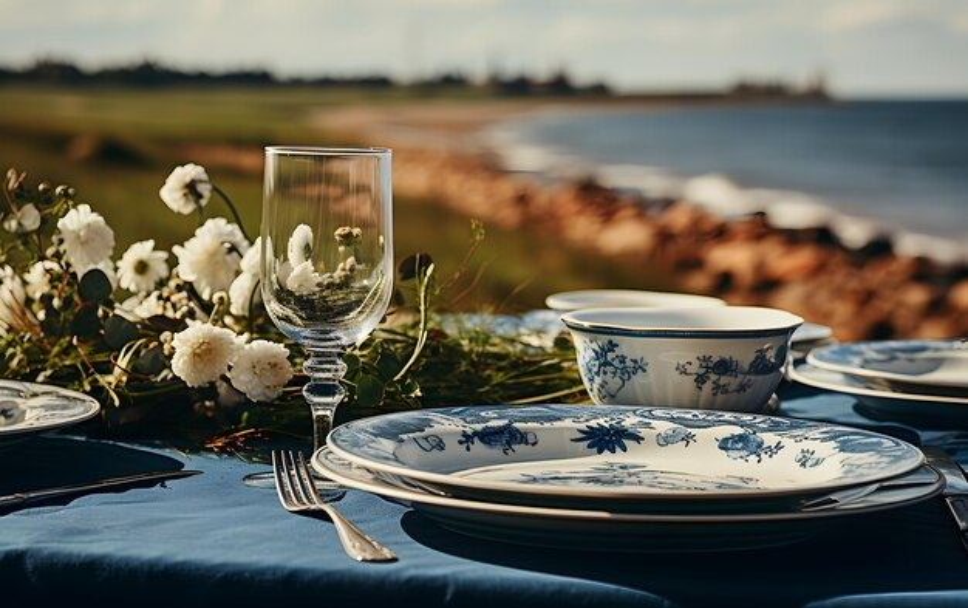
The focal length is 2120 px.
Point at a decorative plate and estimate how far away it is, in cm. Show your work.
Pixel: (614, 522)
Edge pixels: (313, 466), (934, 494)
Apparent size = sqrt((934 - 313)^2 + (494 - 466)^2) = 622 px
True size: about 27.9 cm
Depth = focal length * true size / apparent size = 2120 * 27.9 / 622 = 95.1 cm
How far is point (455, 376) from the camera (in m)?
1.342
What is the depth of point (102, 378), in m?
1.263
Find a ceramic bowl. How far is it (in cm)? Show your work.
Pixel: (682, 356)
Edge pixels: (577, 353), (784, 356)
Apparent size = sqrt((784 - 577)^2 + (356 - 353)^2) = 207 px
True size: about 12.0 cm
Depth = focal length * true size / apparent size = 2120 * 12.0 / 207 = 122.9 cm
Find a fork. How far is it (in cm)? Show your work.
Pixel: (311, 502)
Edge pixels: (272, 461), (393, 560)
Apparent size = sqrt((393 - 272)^2 + (560 - 461)^2) = 156 px
True size: about 7.8 cm
Depth = focal length * true size / apparent size = 2120 * 7.8 / 156 = 106.0 cm
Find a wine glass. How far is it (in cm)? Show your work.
Pixel: (327, 257)
Edge pixels: (317, 449), (330, 149)
Apparent size = sqrt((330 - 317)^2 + (449 - 149)^2) = 300 px
True size: about 15.4 cm
Depth = focal length * true size / apparent size = 2120 * 15.4 / 300 = 108.8 cm
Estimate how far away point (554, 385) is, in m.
1.372
